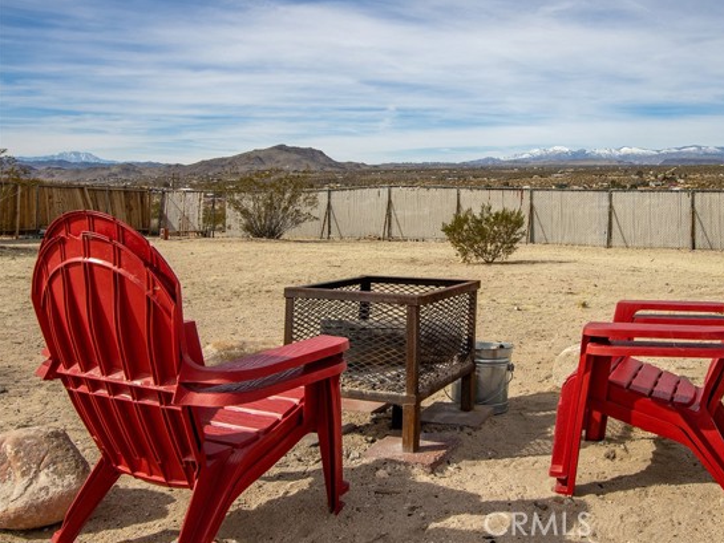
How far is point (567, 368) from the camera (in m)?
5.977
